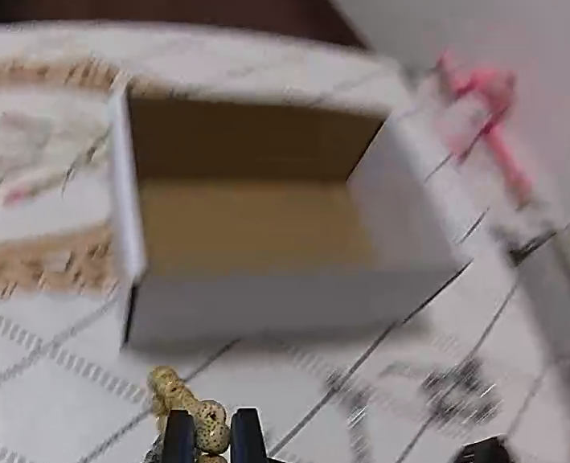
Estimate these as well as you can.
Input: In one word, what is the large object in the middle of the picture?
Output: Box
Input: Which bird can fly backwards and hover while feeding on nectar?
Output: The hummingbird
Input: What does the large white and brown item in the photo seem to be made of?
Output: It seems to be made of cardboard.
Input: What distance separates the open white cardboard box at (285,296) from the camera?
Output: 23.0 cm.
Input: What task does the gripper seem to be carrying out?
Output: Putting a lumpy, speckled item in a box
